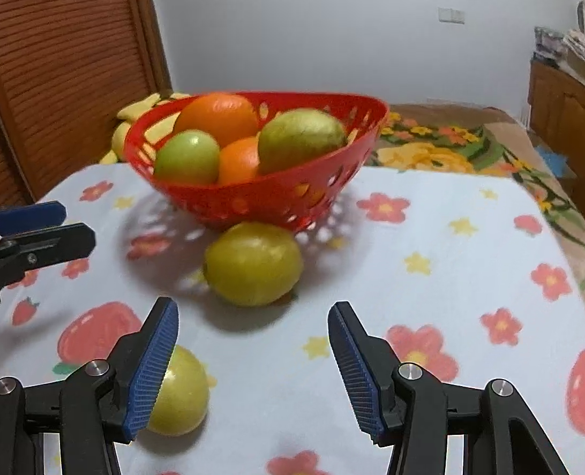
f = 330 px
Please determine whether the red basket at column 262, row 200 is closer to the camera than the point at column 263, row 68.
yes
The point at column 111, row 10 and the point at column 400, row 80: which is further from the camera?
point at column 400, row 80
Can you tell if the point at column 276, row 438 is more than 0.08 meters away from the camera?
yes
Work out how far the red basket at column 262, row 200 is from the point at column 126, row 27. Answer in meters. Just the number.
1.209
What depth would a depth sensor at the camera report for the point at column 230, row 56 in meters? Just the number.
1.957
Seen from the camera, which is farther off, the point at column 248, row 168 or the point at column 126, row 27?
point at column 126, row 27
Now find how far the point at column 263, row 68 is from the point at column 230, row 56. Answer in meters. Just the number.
0.251
